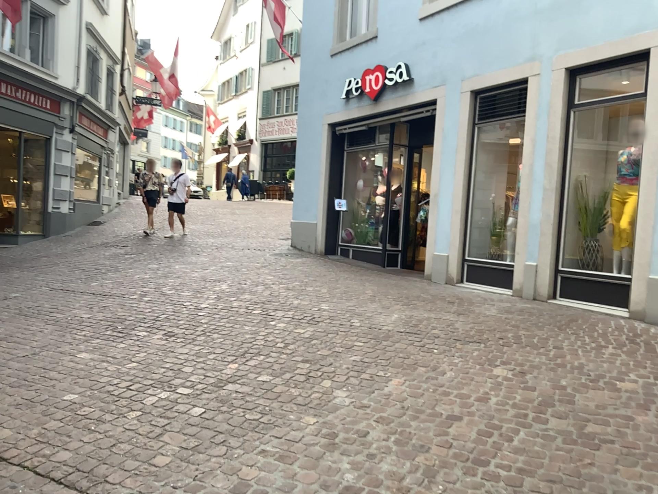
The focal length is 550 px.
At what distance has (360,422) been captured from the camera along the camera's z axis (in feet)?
10.1

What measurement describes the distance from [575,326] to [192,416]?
3486 millimetres

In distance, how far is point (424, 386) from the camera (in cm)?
359

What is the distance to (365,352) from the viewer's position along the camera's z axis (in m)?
4.28

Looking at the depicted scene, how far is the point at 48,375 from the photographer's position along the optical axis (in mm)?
3908

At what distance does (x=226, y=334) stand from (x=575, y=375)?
278 centimetres

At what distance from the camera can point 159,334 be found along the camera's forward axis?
4863mm

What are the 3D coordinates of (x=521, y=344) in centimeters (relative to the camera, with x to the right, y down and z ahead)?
(159, 78, 442)

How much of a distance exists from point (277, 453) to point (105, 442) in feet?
3.09

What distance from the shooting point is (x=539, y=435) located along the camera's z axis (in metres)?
2.90

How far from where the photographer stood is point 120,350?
176 inches

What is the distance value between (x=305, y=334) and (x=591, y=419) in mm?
2373

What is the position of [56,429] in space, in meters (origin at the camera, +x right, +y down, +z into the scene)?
(-1.49, 1.02, 3.07)

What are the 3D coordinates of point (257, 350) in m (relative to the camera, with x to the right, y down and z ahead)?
(-0.53, 0.82, 4.38)

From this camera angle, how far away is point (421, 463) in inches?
104

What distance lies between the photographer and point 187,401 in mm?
3432
